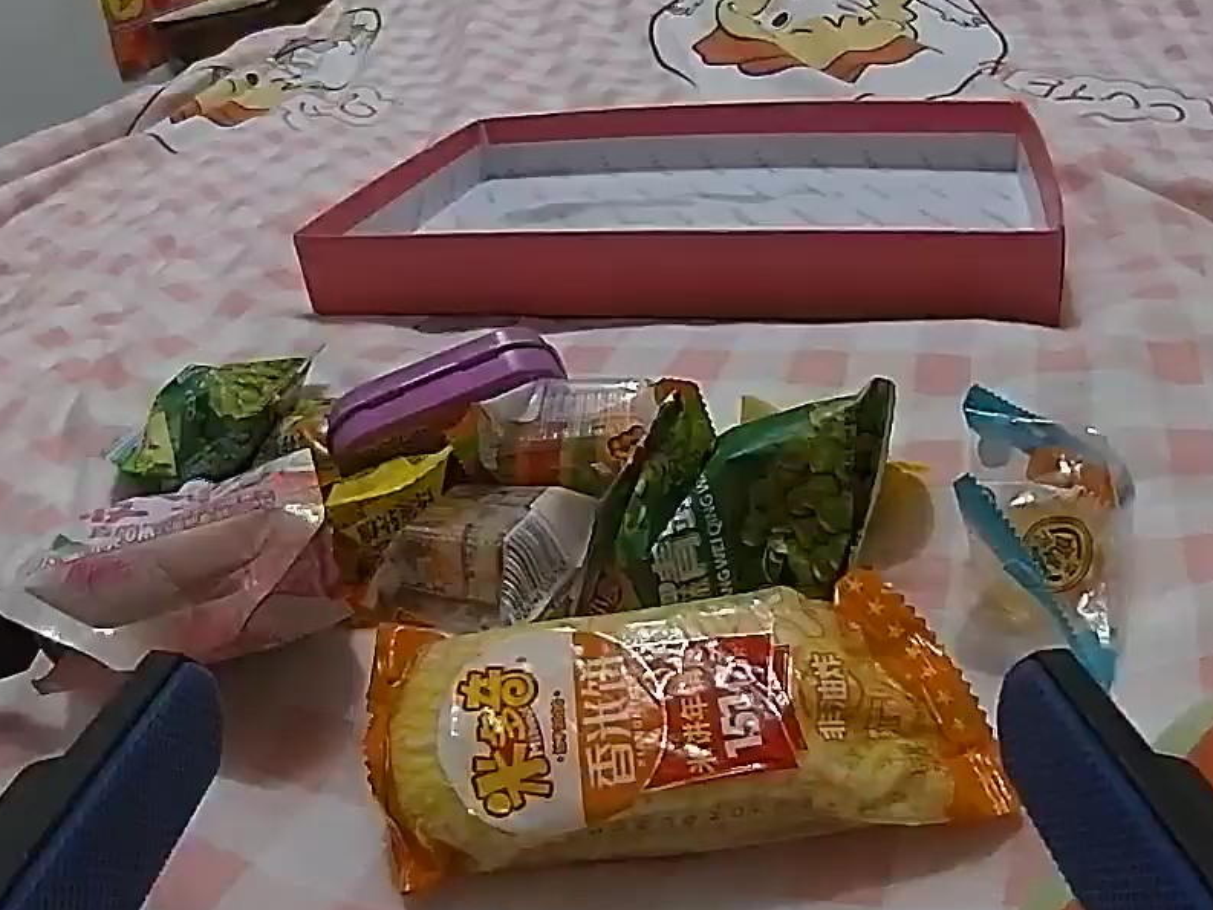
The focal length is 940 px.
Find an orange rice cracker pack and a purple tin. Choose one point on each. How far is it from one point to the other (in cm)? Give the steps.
Orange rice cracker pack: pixel (768, 715), depth ≈ 13.8 cm
Purple tin: pixel (403, 412), depth ≈ 20.7 cm
Gap across the image ≈ 8.4 cm
Depth gap = 20.7 − 13.8 = 6.9 cm
Straight-line distance = √(gap across the image² + depth gap²) = √(8.4² + 6.9²) = 10.9 cm
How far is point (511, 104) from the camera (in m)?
0.61
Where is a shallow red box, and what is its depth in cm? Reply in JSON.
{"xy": [777, 170], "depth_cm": 44.0}
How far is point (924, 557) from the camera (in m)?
0.19
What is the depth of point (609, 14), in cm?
71.7
